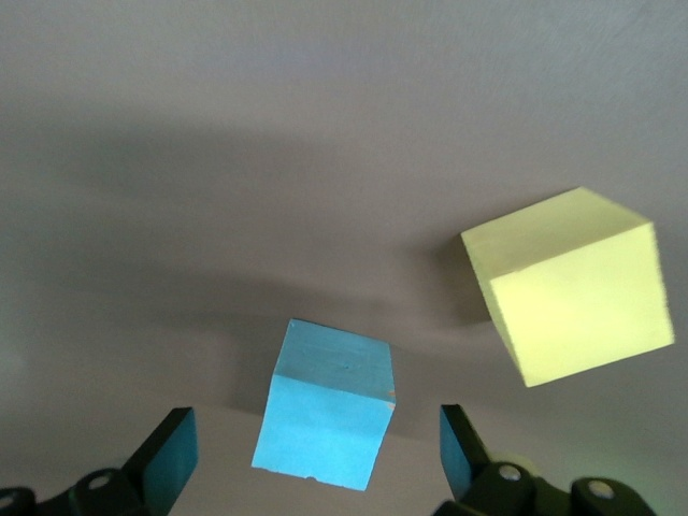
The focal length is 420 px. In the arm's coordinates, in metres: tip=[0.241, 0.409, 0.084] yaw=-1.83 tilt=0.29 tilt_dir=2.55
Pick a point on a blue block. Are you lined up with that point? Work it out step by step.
Blue block: pixel (330, 400)
Where the gripper would land: (341, 303)
Gap right in the picture ≈ 0.000 m
Gap up in the picture ≈ -0.019 m
Picture right, in the arm's axes = (cos(yaw), sin(yaw)) = (cos(-1.83), sin(-1.83)) = (-0.256, -0.967)
Picture up, in the arm's axes = (-sin(yaw), cos(yaw)) = (0.967, -0.256)
Move = gap right × picture right + gap up × picture up = 0.000 × (-0.256, -0.967) + (-0.019) × (0.967, -0.256) = (-0.018, 0.005) m
Target = tip + move = (0.241, 0.409) + (-0.018, 0.005) = (0.223, 0.414) m
Distance to move = √((-0.018)² + 0.005²) = 0.019 m
Lined up (within 0.02 m)? 0.019 < 0.02, so yes
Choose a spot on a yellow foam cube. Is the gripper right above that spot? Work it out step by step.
Yellow foam cube: pixel (567, 269)
Where the gripper would land: (341, 303)
Gap right in the picture ≈ 0.096 m
Gap up in the picture ≈ 0.050 m
Picture right, in the arm's axes = (cos(yaw), sin(yaw)) = (cos(-1.83), sin(-1.83)) = (-0.256, -0.967)
Picture up, in the arm's axes = (-sin(yaw), cos(yaw)) = (0.967, -0.256)
Move = gap right × picture right + gap up × picture up = 0.096 × (-0.256, -0.967) + 0.050 × (0.967, -0.256) = (0.024, -0.106) m
Target = tip + move = (0.241, 0.409) + (0.024, -0.106) = (0.265, 0.303) m
Distance to move = √(0.024² + (-0.106)²) = 0.109 m
Lined up (within 0.02 m)? 0.109 ≥ 0.02, so no
